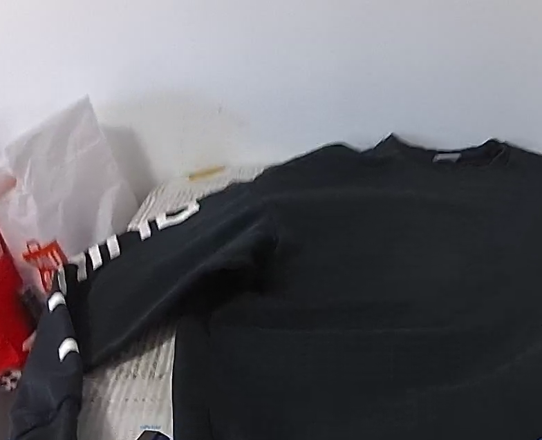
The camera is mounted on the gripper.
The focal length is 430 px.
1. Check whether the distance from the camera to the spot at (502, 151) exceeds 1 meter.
No
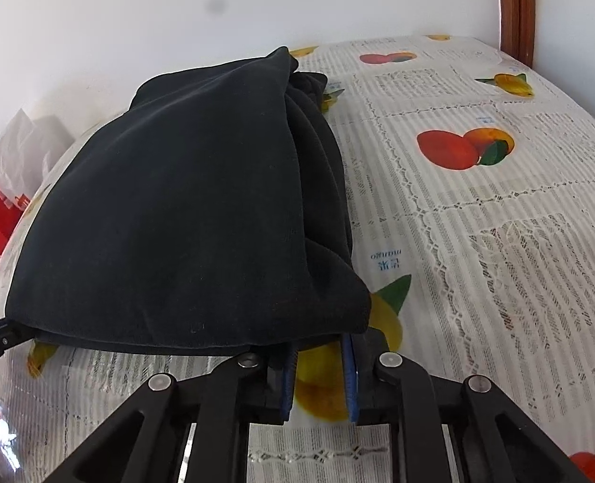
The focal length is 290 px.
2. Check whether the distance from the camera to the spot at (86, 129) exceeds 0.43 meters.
Yes
